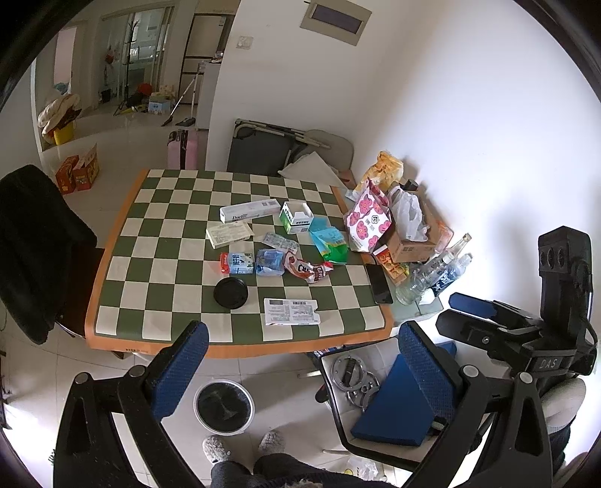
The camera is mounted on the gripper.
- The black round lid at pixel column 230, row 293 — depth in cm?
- Around 54.7 cm.
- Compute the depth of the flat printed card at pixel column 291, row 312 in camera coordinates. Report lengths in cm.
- Depth: 57.4 cm.
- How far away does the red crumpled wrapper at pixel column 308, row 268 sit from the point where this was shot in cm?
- Somewhere near 67.7 cm.
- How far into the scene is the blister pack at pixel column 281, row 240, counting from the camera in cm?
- Depth: 71.8 cm.
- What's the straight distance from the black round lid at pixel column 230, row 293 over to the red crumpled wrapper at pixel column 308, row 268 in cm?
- Roughly 24.2 cm.
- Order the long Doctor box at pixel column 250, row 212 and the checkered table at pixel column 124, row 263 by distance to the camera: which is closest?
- The checkered table is nearer.
